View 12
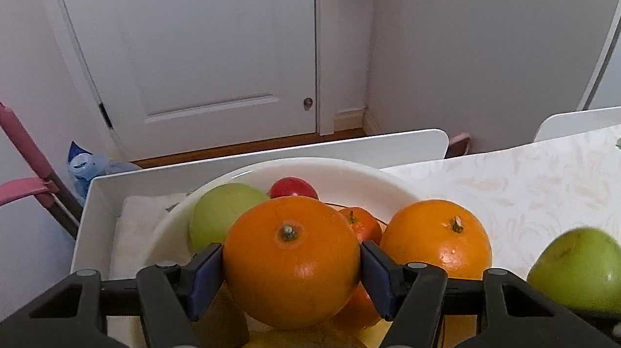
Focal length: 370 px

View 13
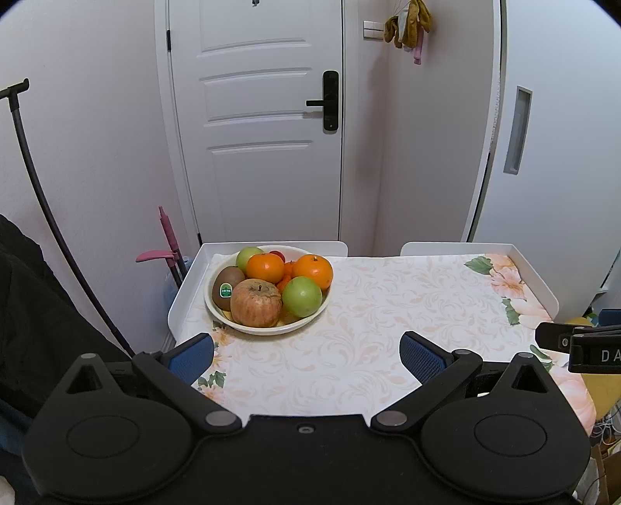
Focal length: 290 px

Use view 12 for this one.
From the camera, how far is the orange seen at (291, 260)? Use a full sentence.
Seen from the camera, the orange seen at (291, 260) lies at a depth of 12.1cm.
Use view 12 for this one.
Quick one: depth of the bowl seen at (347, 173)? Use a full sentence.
The estimated depth of the bowl seen at (347, 173) from the camera is 24.1cm.
